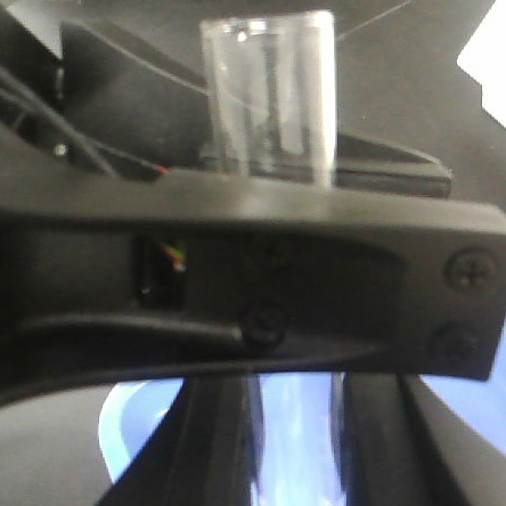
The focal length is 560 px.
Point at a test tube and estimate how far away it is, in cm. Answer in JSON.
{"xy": [270, 65], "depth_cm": 8.3}
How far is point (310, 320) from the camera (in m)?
0.068
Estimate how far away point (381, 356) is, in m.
0.070
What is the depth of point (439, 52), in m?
0.518
